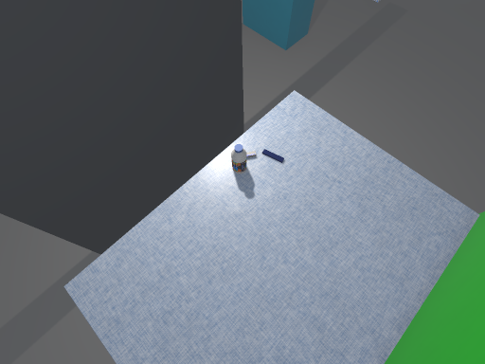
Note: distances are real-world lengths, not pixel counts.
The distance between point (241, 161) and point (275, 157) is 171 mm.
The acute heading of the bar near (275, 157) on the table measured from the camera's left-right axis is 30°.
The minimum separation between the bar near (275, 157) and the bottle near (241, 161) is 82 mm.
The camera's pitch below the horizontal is 64°.
